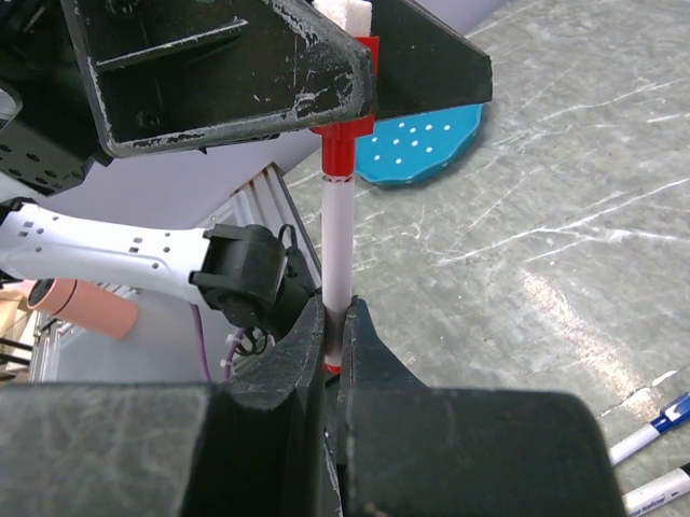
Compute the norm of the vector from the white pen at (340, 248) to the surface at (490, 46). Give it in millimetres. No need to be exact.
Approx. 571mm
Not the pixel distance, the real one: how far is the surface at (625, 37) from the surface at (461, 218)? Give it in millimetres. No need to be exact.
Approx. 278mm
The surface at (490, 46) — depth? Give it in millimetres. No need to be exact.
Approx. 577mm
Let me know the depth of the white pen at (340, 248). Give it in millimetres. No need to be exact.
Approx. 122mm
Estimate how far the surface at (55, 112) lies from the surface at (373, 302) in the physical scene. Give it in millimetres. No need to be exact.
Approx. 332mm
